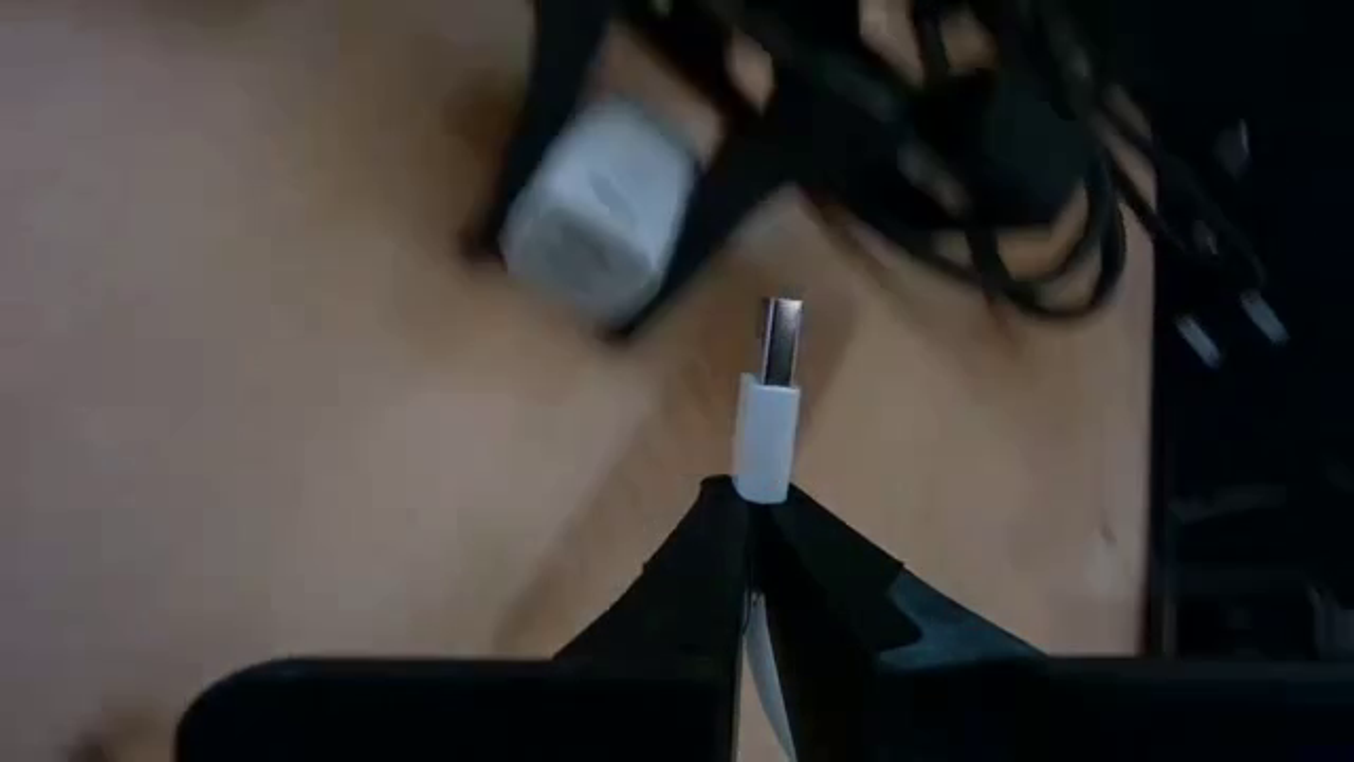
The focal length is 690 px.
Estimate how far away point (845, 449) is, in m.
0.231
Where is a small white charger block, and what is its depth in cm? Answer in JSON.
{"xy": [595, 219], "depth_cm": 16.2}
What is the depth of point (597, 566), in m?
0.168
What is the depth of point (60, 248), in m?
0.131
